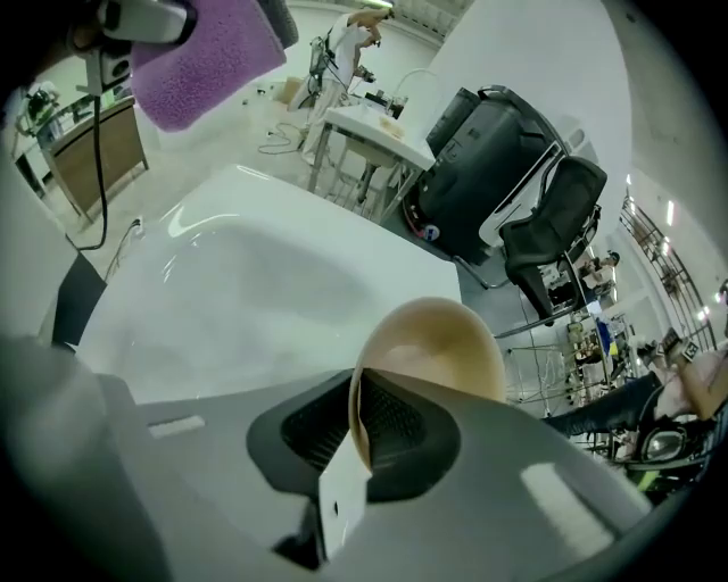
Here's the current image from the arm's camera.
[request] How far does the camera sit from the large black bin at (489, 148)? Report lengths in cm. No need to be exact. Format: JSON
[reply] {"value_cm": 63}
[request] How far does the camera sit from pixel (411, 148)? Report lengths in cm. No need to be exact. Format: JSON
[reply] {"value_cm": 56}
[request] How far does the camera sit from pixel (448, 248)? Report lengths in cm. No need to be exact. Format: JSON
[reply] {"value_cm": 119}
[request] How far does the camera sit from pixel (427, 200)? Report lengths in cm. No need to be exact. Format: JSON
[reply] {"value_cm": 103}
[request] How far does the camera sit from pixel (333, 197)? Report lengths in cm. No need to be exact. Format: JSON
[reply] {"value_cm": 143}
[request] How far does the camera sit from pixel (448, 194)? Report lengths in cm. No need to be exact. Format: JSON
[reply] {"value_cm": 90}
